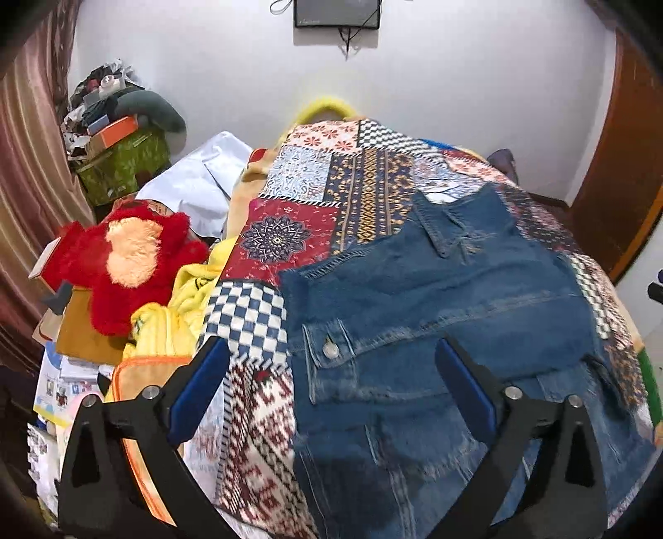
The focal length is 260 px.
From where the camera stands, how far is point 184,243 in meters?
0.439

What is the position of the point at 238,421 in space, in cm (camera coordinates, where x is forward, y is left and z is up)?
(22.9, 10.4, -17.1)

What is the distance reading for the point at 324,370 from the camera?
9.80 inches

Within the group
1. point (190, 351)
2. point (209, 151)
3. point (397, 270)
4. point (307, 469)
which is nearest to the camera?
point (307, 469)

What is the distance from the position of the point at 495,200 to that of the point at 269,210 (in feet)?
1.293

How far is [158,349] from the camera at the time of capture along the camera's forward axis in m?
0.237

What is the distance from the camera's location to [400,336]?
10.28 inches

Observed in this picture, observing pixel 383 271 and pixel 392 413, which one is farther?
pixel 383 271

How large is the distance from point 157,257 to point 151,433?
0.425 metres

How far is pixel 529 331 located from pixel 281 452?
0.323 meters

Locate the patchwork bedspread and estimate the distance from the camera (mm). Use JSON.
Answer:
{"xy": [314, 182], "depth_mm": 490}

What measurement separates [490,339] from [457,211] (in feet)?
0.672

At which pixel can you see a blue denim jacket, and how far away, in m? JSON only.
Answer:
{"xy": [434, 315], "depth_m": 0.264}

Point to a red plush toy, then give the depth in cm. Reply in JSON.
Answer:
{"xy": [124, 257], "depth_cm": 32.8}

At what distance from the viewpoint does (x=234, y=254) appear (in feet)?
1.193

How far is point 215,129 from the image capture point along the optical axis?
1.226m

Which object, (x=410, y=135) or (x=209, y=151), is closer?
(x=209, y=151)

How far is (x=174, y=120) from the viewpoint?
3.489 feet

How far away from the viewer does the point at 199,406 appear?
0.073m

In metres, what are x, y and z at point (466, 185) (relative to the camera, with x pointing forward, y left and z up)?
(0.478, -0.289, 0.175)
